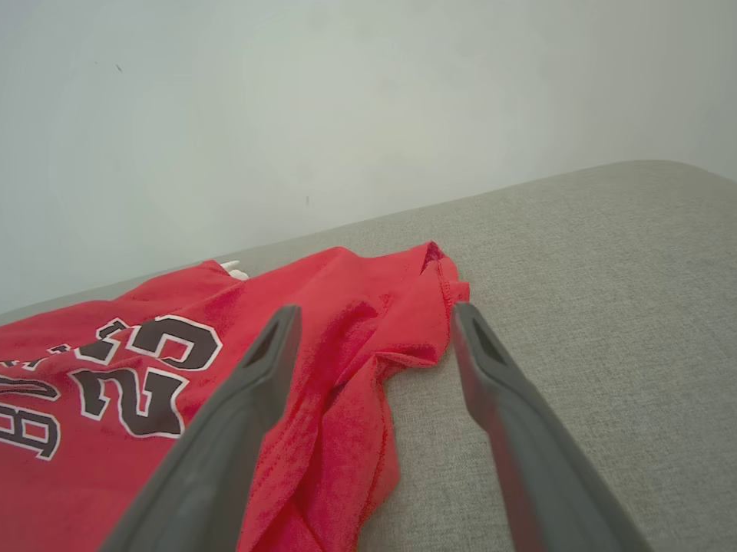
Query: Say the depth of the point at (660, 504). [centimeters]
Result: 13.1 cm from the camera.
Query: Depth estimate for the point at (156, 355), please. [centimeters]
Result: Depth: 24.3 cm.
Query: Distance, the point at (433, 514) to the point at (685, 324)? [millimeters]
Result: ~172 mm
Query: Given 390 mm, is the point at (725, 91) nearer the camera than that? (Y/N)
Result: N.
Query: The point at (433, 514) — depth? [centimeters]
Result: The camera is 15.1 cm from the point at (433, 514).
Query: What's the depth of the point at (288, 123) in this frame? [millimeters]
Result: Somewhere near 568 mm.
